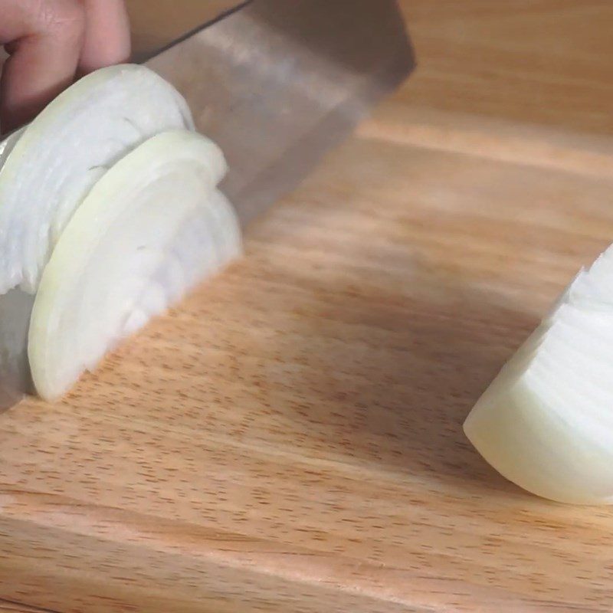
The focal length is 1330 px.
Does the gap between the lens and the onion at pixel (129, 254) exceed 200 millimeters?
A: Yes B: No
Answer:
A
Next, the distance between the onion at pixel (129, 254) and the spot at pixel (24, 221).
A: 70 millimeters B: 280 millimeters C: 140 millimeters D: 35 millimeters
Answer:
D
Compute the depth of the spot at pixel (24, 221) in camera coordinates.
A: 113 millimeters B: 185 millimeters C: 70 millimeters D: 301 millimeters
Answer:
D
